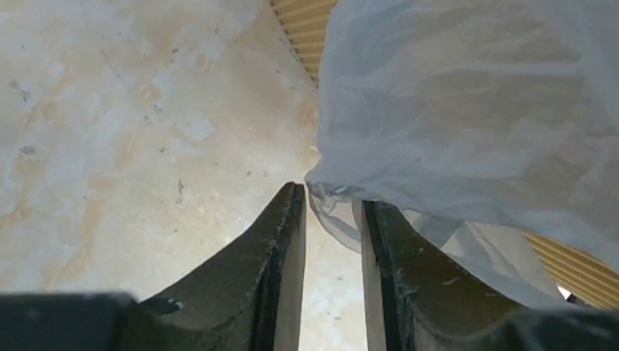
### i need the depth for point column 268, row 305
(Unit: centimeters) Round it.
Somewhere near 10 cm.

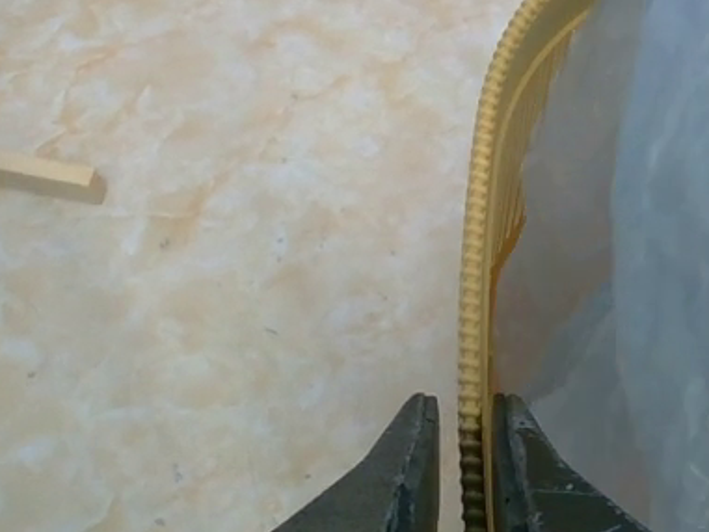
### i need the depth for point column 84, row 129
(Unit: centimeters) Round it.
Somewhere near 52 cm.

